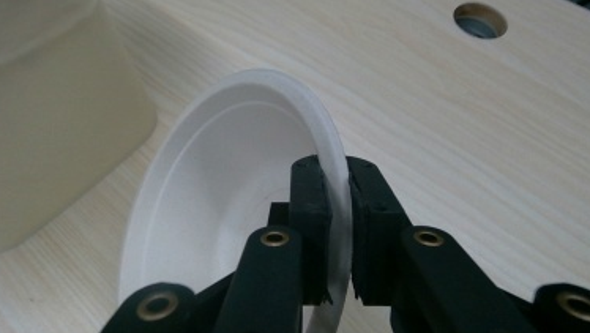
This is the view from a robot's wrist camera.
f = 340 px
(1) Camera distance of the spot at (227,259)? Answer in a sentence.
Solution: The camera is separated from the spot at (227,259) by 18.8cm.
(2) At which pixel can you see a bowl, and how far away, in cm?
Solution: (227,179), 18.7cm
(3) What's the range from the camera to the spot at (245,38)? Answer in a sentence.
Solution: The distance between the lens and the spot at (245,38) is 29.0cm.
